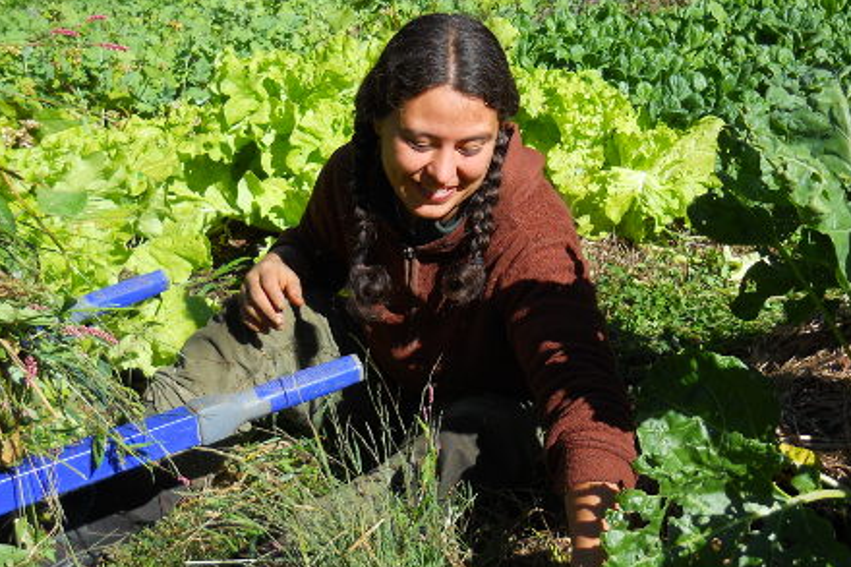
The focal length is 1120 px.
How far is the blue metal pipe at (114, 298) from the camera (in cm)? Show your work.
Endpoints: (70, 311), (168, 279)
Actual size ≈ 25.2 cm
Size in pixels = sqrt((168 - 70)^2 + (311 - 279)^2) = 103 px
Depth = focal length * actual size / size in pixels = 1120 * 25.2 / 103 = 274.0 cm
